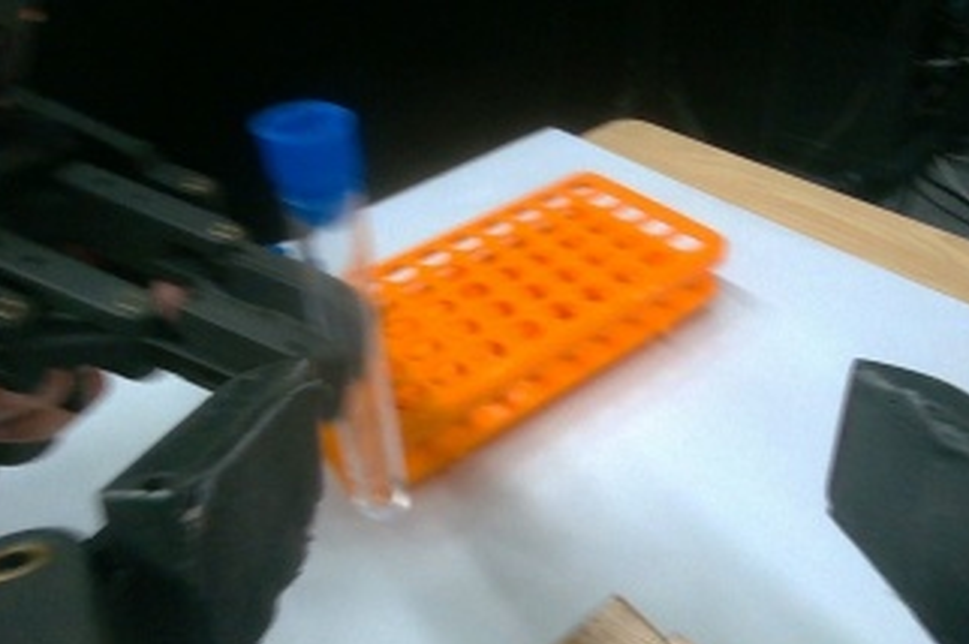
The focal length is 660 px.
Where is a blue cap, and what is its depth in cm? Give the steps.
Pixel: (305, 127)
Edges: (296, 104), (336, 214)
Span in the image = sqrt((336 - 296)**2 + (214 - 104)**2) = 117 px
Actual span ~ 2.3 cm
Distance from the camera = focal length * actual span / span in the image = 660 * 2.3 / 117 = 13.0 cm
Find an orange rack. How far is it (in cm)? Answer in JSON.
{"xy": [537, 293], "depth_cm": 35.1}
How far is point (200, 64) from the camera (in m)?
0.873
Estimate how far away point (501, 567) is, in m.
0.282
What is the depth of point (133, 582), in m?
0.066
